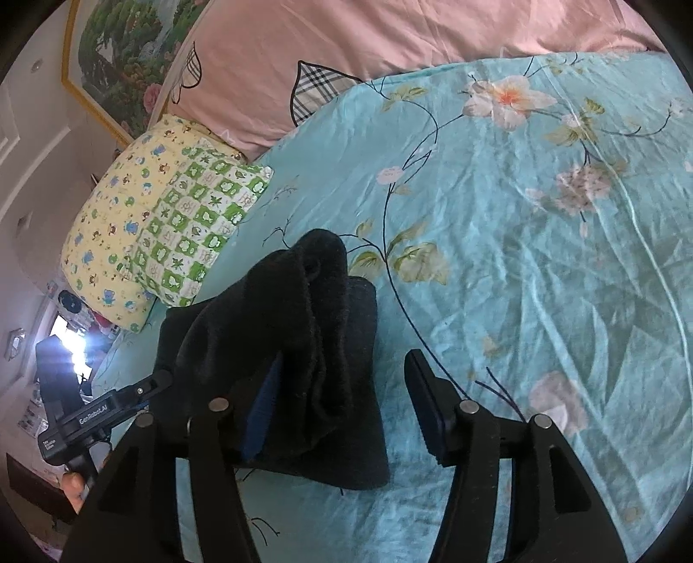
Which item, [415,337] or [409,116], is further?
[409,116]

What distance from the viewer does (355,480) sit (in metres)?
0.100

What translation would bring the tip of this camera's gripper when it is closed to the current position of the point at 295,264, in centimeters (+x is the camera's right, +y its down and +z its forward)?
(-2.5, -4.7, 0.2)

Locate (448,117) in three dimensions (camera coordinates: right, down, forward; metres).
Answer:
(0.116, -0.188, 0.238)

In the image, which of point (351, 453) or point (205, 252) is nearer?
point (351, 453)

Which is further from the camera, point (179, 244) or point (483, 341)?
point (179, 244)

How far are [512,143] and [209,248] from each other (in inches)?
19.87

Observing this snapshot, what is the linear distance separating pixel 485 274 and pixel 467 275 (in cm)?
1.1

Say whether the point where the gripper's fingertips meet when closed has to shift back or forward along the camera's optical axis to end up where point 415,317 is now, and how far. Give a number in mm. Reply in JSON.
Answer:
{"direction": "forward", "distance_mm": 26}

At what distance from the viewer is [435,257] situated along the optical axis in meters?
0.170

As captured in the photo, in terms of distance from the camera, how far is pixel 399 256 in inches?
7.47

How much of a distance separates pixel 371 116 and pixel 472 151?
19.0 centimetres

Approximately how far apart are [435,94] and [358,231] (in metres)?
0.222

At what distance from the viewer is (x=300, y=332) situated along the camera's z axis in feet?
0.399

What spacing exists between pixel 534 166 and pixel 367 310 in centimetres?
16.8

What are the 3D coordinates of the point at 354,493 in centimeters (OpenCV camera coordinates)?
(0.6, 11.6, 11.5)

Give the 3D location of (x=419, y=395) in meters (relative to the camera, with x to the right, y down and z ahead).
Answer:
(0.029, 0.042, 0.093)

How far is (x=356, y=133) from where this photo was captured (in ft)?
1.105

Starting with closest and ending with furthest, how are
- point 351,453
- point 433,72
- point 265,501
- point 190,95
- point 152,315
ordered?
point 351,453 < point 265,501 < point 433,72 < point 190,95 < point 152,315

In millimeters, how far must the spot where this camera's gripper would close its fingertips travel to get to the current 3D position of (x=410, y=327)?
47

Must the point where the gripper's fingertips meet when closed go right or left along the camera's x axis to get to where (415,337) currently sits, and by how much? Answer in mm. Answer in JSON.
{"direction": "right", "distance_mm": 40}

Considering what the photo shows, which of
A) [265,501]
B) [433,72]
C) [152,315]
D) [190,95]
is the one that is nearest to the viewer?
[265,501]

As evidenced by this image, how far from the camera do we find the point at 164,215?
1.457 feet

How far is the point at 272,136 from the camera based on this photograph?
49.0 centimetres

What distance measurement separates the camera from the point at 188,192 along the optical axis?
0.453m

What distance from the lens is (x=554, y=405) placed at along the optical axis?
8.1 centimetres

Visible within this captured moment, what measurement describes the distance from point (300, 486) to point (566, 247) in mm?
216
